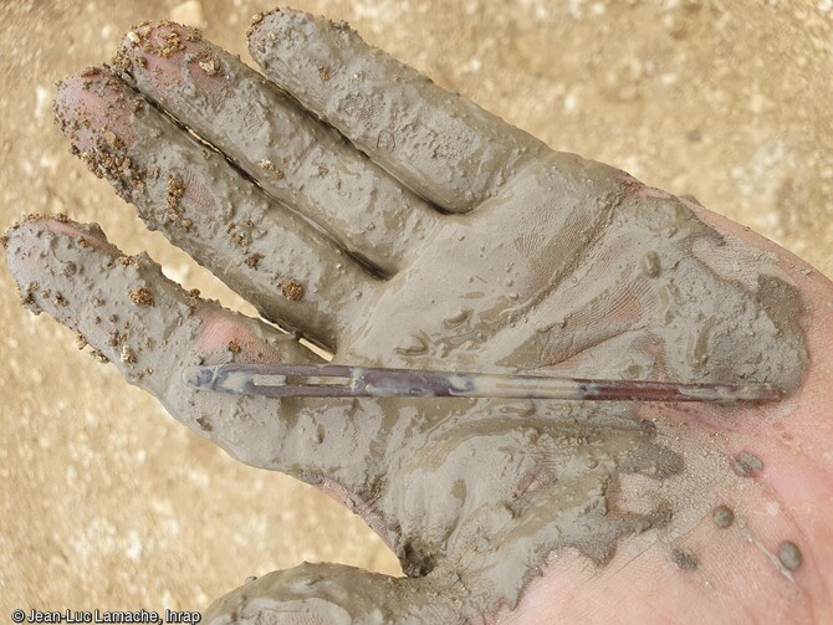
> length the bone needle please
Around 124 mm.
